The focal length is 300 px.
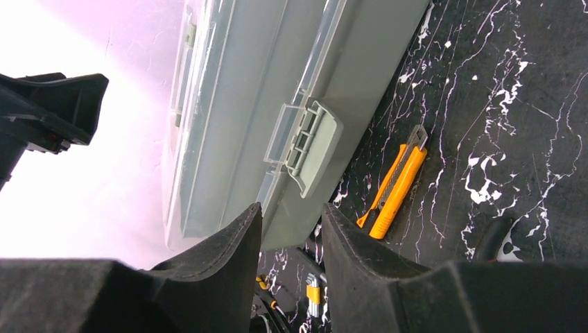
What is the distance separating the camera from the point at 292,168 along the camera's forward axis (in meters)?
0.33

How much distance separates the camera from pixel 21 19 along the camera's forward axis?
54.2 cm

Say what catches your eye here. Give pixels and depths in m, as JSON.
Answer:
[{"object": "green latch", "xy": [313, 142], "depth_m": 0.309}]

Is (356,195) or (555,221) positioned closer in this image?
(555,221)

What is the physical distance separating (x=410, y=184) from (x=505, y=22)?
16.1 cm

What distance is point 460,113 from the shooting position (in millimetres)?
273

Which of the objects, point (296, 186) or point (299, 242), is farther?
point (299, 242)

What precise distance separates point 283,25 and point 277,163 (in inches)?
5.47

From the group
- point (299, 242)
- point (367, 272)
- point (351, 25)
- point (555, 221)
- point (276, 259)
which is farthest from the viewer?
point (276, 259)

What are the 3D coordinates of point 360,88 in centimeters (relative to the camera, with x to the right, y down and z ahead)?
(7.4, -9.0, 33.5)

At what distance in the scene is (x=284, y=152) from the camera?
324mm

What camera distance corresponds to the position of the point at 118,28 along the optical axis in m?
0.61

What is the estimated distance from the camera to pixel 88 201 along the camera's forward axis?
67.1 centimetres

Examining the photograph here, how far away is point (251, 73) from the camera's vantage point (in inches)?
10.59

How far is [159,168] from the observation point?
71.8 cm

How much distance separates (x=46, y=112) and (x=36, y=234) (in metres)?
0.54

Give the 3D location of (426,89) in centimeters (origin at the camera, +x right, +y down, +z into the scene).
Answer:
(13.6, -8.2, 30.8)

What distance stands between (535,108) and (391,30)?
15.1 cm
